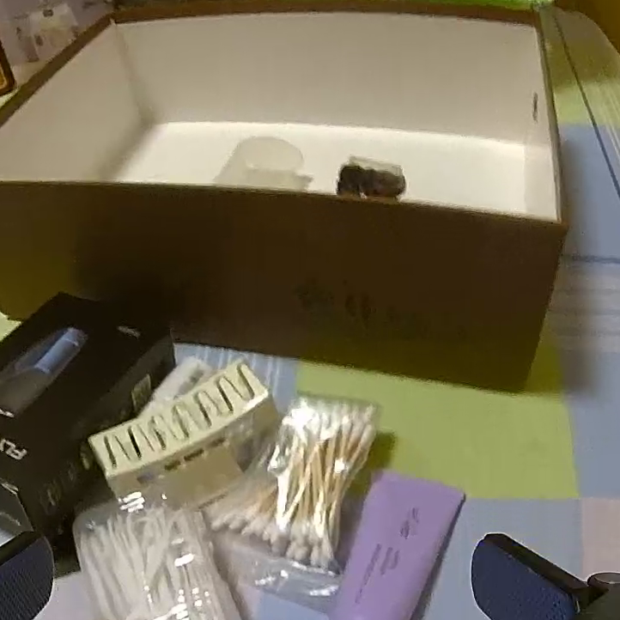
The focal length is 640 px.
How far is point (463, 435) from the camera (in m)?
0.31
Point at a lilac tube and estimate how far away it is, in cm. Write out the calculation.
Position in the image: (404, 517)
Edges: (344, 570), (418, 602)
Span in pixels = sqrt((418 - 344)**2 + (602 - 570)**2) = 81 px
Actual span ~ 3.4 cm
Depth = focal length * actual span / span in pixels = 640 * 3.4 / 81 = 26.9 cm
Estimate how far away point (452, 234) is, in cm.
25.3
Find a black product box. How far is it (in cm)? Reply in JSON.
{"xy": [4, 435], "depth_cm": 27.3}
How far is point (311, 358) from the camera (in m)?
0.35
